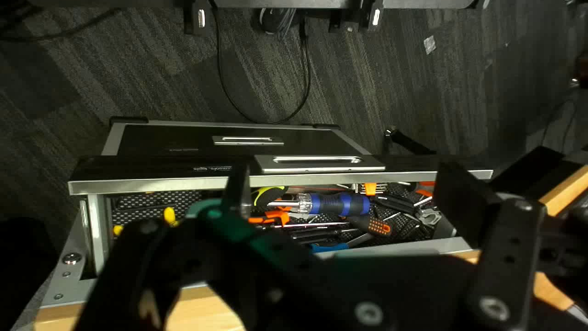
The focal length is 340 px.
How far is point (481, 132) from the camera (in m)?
2.126
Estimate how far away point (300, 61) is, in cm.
156.5
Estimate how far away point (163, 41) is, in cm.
132.0
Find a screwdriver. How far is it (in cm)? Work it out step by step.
Pixel: (343, 203)
Opposite edges: (268, 204), (370, 204)
Size in pixels = 370 - 268 = 102 px
Actual size ≈ 24.3 cm
Depth = focal length · actual size / size in pixels = 340 · 24.3 / 102 = 81.0 cm
